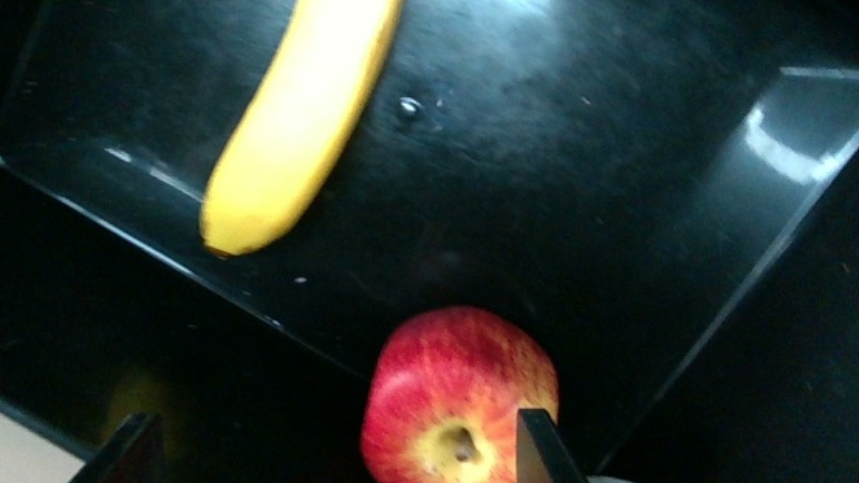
**Question:** Suppose the red-and-yellow apple located at [460, 415] and the banana located at [321, 51] swapped positions. From the camera's view, which side of the red-and-yellow apple located at [460, 415] would the banana located at [321, 51] sit on, right or left?
**Answer:** right

**Question:** If a scanner bar swept this photo starting at its right side, which would it pass over later, the banana located at [321, 51] or the red-and-yellow apple located at [460, 415]?
**Answer:** the banana

**Question:** If you spun the picture half a turn, which of the red-and-yellow apple located at [460, 415] or the banana located at [321, 51] would sit lower in the frame?
**Answer:** the banana

